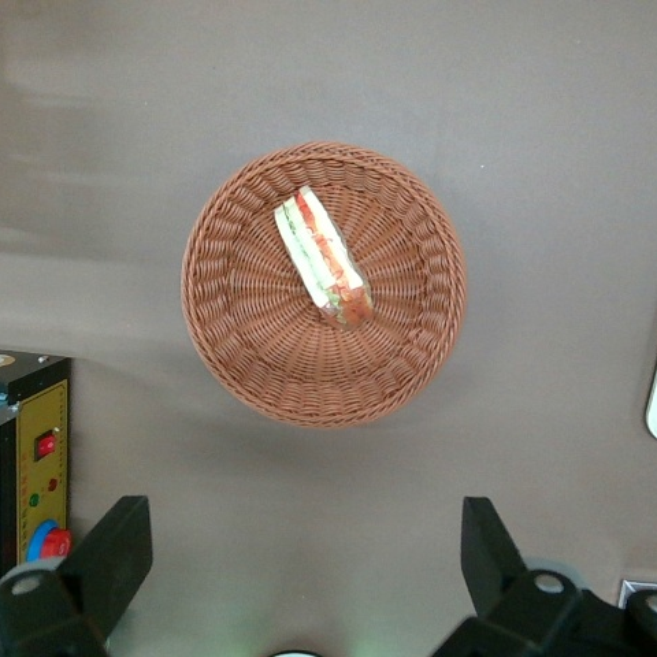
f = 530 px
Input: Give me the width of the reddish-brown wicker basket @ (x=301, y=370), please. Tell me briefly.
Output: The width across the reddish-brown wicker basket @ (x=301, y=370) works out to 0.290 meters.
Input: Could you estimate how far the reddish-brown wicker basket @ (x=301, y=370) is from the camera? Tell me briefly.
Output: The reddish-brown wicker basket @ (x=301, y=370) lies at roughly 0.604 meters from the camera.
